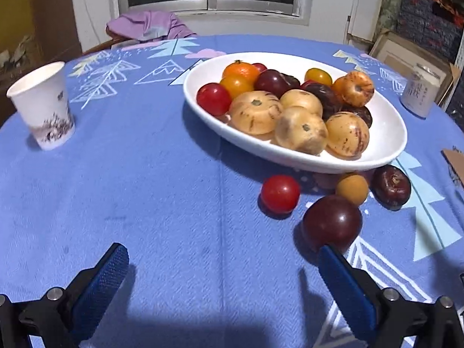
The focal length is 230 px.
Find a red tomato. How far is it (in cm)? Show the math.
Position in the image: (279, 194)
Edge pixels: (260, 190), (298, 200)
Size in the image = √((298 − 260)² + (200 − 190)²) = 39 px
Actual size ≈ 2.7 cm
Distance = focal length × actual size / size in the image = 230 × 2.7 / 39 = 15.9 cm
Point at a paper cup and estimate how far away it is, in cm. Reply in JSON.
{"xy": [42, 110], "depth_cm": 17.6}
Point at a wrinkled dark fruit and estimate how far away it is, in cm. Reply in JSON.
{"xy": [391, 182], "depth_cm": 15.9}
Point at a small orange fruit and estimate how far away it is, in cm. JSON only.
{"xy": [351, 188], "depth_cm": 14.9}
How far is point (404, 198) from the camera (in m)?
0.153
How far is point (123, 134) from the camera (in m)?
0.222
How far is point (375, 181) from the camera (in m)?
0.171
